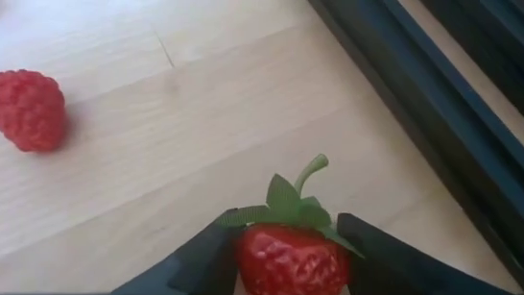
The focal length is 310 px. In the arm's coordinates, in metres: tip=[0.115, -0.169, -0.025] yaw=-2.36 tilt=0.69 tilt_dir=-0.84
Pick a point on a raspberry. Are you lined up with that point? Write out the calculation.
Raspberry: pixel (24, 108)
Where the gripper would land if it went straight down: (296, 227)
Error right in the picture ≈ -0.093 m
Error up in the picture ≈ 0.037 m
Picture right, in the arm's axes = (cos(yaw), sin(yaw)) = (cos(-2.36), sin(-2.36)) = (-0.710, -0.704)
Picture up, in the arm's axes = (-sin(yaw), cos(yaw)) = (0.704, -0.710)
Move = error right * picture right + error up * picture up = -0.093 * (-0.710, -0.704) + 0.037 * (0.704, -0.710) = (0.092, 0.039) m
Goal = tip + move = (0.115, -0.169) + (0.092, 0.039) = (0.207, -0.130) m
Distance to move = sqrt(0.092^2 + 0.039^2) = 0.100 m
Lined up (within 0.02 m)? 0.100 >= 0.02, so no
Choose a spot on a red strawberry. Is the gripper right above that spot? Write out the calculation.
Red strawberry: pixel (293, 274)
Where the gripper would land if it went straight down: (296, 227)
Error right in the picture ≈ -0.004 m
Error up in the picture ≈ -0.016 m
Picture right, in the arm's axes = (cos(yaw), sin(yaw)) = (cos(-2.36), sin(-2.36)) = (-0.710, -0.704)
Picture up, in the arm's axes = (-sin(yaw), cos(yaw)) = (0.704, -0.710)
Move = error right * picture right + error up * picture up = -0.004 * (-0.710, -0.704) + (-0.016) * (0.704, -0.710) = (-0.008, 0.014) m
Goal = tip + move = (0.115, -0.169) + (-0.008, 0.014) = (0.107, -0.155) m
Distance to move = sqrt((-0.008)^2 + 0.014^2) = 0.016 m
Lined up (within 0.02 m)? 0.016 < 0.02, so yes
